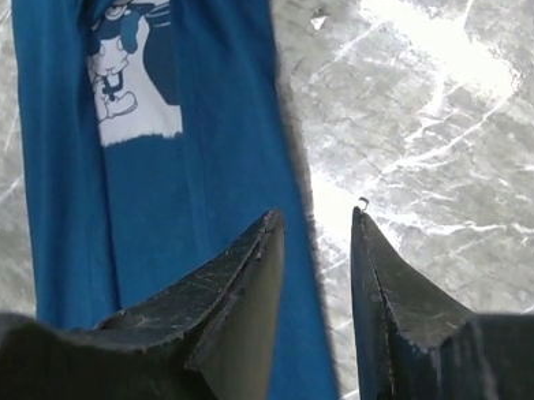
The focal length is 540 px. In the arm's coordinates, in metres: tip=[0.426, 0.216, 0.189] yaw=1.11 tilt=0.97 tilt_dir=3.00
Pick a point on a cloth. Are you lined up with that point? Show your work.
Cloth: pixel (155, 145)
Where the gripper would land, going straight down: (456, 196)
Offset right in the image ≈ -0.221 m
Offset up in the image ≈ 0.033 m
Image right, in the arm's axes = (cos(yaw), sin(yaw)) = (cos(1.11), sin(1.11)) = (0.445, 0.896)
Image up, in the arm's axes = (-sin(yaw), cos(yaw)) = (-0.896, 0.445)
Move = offset right · image right + offset up · image up = -0.221 · (0.445, 0.896) + 0.033 · (-0.896, 0.445) = (-0.128, -0.183) m
Target = tip + move = (0.426, 0.216) + (-0.128, -0.183) = (0.298, 0.033) m
Distance to move = √((-0.128)² + (-0.183)²) = 0.223 m
Lined up (within 0.02 m)? 0.223 ≥ 0.02, so no
